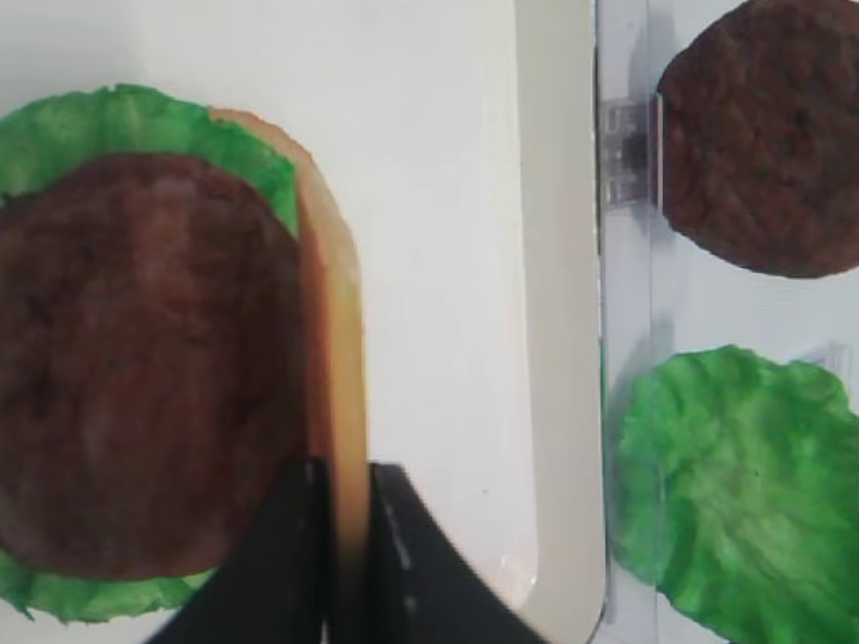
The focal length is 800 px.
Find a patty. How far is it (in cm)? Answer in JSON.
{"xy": [108, 394], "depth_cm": 16.0}
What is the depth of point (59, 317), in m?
0.155
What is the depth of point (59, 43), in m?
0.188
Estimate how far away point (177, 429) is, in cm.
16.6
